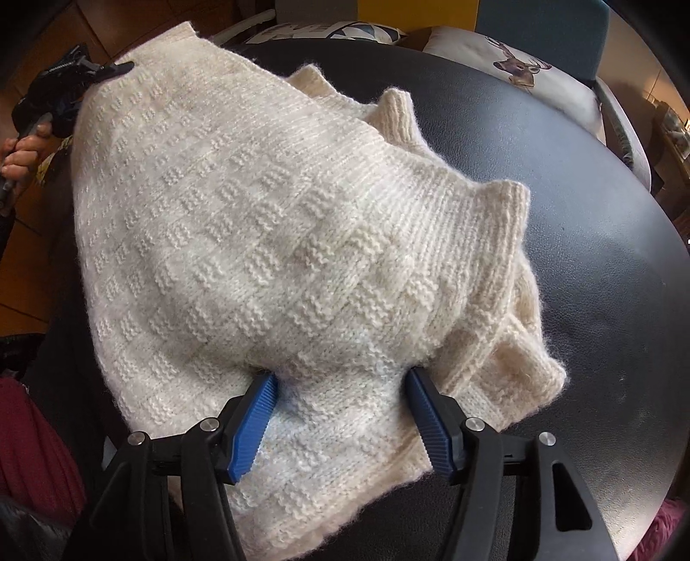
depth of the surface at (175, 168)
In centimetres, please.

Seen from the camera, the surface at (175, 168) lies at a depth of 11 centimetres.

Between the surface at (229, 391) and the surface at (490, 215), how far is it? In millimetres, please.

The straight-line distance between the surface at (490, 215) and the surface at (229, 391) is 144 millimetres.

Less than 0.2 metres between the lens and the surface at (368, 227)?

Yes.

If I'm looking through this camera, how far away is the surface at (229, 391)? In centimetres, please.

The surface at (229, 391) appears at a camera distance of 10 centimetres.

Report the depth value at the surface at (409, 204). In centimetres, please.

Looking through the camera, the surface at (409, 204) is about 12 centimetres away.

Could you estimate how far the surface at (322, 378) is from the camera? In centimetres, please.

The surface at (322, 378) sits 10 centimetres from the camera.

